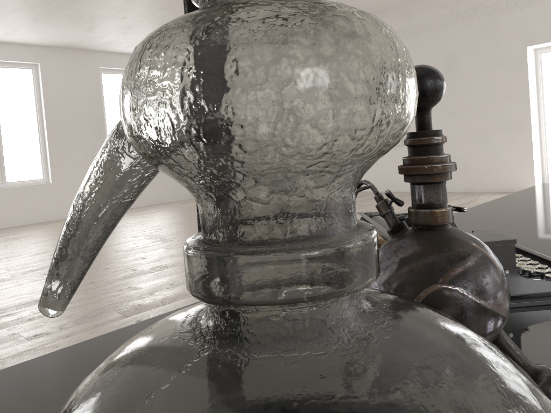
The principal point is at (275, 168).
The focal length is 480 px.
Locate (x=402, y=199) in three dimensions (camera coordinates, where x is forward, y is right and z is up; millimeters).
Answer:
(9106, 2436, -589)

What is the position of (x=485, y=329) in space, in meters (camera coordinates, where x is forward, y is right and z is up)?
(0.37, 0.16, -0.12)

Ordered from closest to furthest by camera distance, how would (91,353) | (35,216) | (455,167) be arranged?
(455,167) < (91,353) < (35,216)

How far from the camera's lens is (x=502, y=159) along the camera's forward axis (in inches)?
349

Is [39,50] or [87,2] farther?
[39,50]

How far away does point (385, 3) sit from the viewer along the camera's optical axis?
9.30 metres

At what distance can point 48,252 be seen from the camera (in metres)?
6.48

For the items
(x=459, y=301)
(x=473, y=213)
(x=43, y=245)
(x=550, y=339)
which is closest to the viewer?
(x=459, y=301)

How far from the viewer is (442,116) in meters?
9.61

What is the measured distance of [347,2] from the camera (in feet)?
29.7

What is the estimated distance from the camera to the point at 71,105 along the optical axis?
426 inches

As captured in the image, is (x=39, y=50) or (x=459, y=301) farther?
(x=39, y=50)

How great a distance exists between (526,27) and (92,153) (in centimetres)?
937

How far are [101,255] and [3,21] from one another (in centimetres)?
521

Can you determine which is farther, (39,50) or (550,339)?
(39,50)

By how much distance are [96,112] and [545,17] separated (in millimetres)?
9459

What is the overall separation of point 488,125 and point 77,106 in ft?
28.8

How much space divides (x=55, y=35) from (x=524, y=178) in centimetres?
948

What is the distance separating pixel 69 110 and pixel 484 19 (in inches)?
350

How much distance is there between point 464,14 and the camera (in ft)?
29.9

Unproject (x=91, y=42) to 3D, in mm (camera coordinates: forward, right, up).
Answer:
(10432, -4042, 2759)

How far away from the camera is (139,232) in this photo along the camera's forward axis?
7.67 metres

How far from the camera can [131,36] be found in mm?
10218
